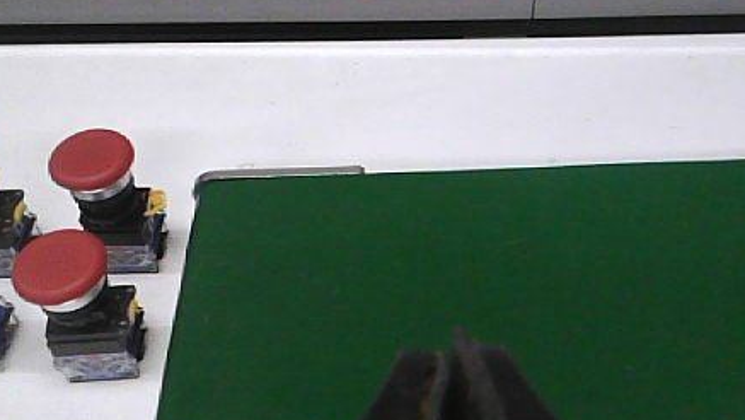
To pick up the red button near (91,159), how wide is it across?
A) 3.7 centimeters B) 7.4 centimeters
A)

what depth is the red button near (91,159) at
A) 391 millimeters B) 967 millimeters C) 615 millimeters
A)

